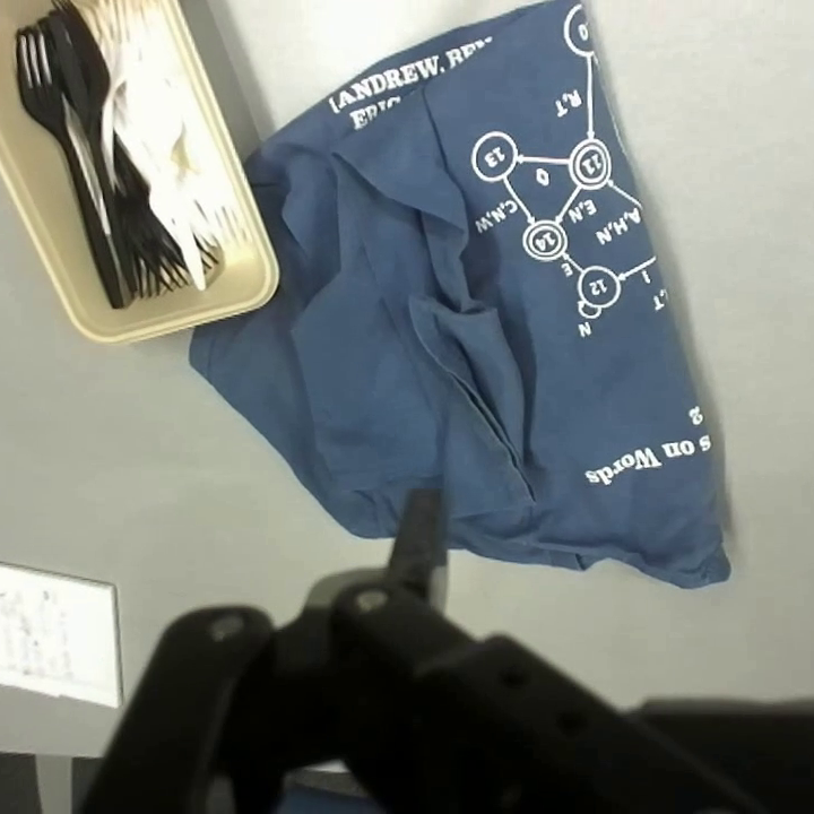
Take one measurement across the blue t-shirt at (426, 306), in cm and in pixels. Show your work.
Physical span ~ 35.5 cm
Edge pixels: (354, 77), (506, 561)
Span in the image = sqrt((506 - 354)**2 + (561 - 77)**2) = 507 px
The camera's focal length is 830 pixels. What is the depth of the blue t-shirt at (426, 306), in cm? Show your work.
Depth = focal length * physical span / span in the image = 830 * 35.5 / 507 = 58.1 cm
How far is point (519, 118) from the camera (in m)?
0.494
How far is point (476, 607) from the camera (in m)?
0.668
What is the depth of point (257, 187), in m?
0.540
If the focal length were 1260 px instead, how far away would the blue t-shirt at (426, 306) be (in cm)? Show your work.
Depth = focal length * physical span / span in the image = 1260 * 35.5 / 507 = 88.2 cm
